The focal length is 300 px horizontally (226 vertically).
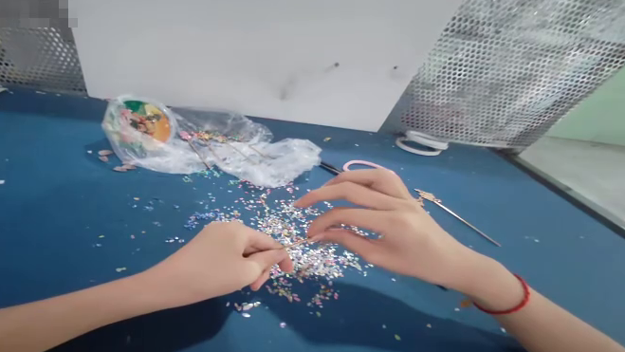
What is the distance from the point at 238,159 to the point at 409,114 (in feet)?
1.495

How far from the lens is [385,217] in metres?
0.227

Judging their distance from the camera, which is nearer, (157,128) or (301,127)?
(157,128)

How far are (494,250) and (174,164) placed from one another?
17.46 inches

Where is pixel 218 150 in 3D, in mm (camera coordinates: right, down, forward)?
(-150, -55, 475)

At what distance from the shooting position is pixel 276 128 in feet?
2.139

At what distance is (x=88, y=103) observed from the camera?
0.539 m

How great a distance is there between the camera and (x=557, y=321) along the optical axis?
24.1 centimetres

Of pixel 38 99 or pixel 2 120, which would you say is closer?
pixel 2 120

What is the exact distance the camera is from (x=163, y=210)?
0.315 meters

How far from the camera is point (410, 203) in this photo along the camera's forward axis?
239 millimetres

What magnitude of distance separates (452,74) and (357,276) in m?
0.591

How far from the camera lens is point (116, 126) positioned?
373 mm

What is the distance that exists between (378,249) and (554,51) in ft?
2.340

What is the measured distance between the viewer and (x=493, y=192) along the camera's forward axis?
1.987ft

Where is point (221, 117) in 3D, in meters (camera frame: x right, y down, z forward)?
(-0.175, -0.146, 0.578)

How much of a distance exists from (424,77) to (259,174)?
445mm

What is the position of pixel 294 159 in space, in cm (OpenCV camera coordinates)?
(-2.8, -3.1, 45.3)

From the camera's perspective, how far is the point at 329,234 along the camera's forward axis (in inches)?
10.06

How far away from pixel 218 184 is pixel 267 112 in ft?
1.100
